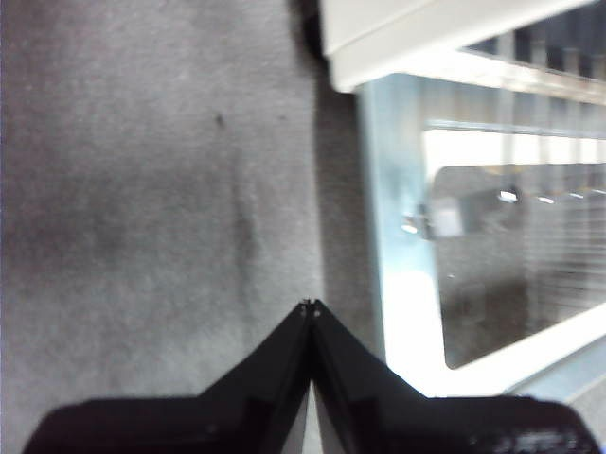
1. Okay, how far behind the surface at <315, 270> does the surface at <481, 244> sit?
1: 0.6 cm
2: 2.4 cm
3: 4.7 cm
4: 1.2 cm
3
